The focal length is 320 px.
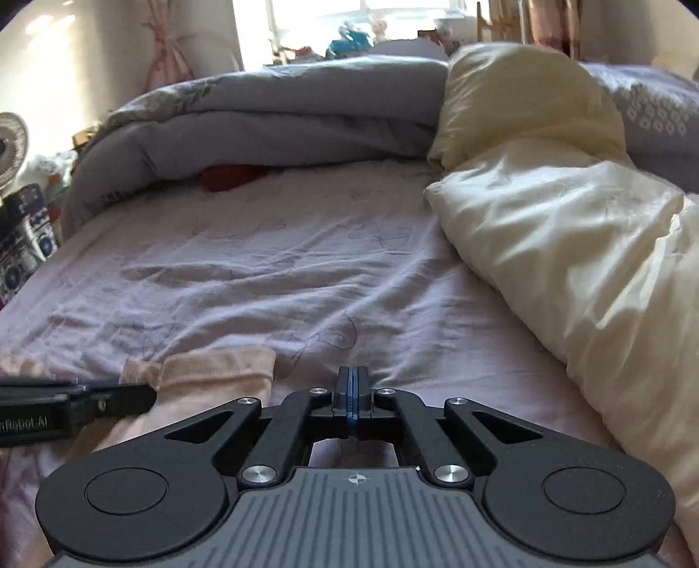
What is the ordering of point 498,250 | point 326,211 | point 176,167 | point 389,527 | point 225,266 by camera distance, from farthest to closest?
point 176,167 → point 326,211 → point 225,266 → point 498,250 → point 389,527

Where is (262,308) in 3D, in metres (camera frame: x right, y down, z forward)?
(-0.050, 0.004, 0.167)

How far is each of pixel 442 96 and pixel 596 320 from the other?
0.345m

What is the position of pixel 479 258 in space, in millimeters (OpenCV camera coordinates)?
(68, -24, 173)

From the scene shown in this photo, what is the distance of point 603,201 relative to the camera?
0.424 feet

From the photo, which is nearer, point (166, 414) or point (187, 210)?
point (166, 414)

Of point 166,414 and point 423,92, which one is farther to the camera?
point 423,92

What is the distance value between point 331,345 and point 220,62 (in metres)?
2.034

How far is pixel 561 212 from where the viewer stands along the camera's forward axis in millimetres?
138

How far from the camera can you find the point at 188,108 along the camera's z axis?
1.191ft

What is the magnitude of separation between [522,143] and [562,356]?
0.206m

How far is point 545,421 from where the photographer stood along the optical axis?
0.341 ft

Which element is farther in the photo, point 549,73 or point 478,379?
point 549,73

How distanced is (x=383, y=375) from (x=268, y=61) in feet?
7.977

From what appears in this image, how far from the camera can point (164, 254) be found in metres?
0.234

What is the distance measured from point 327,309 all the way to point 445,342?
0.060m

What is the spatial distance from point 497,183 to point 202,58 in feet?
6.730

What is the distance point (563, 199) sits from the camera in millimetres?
144

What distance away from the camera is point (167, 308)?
17.5 centimetres

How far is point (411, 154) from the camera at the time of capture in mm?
368

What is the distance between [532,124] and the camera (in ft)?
0.854

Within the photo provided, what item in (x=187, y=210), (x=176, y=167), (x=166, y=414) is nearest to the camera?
(x=166, y=414)

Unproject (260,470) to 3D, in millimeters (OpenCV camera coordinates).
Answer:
(-19, 34, 57)
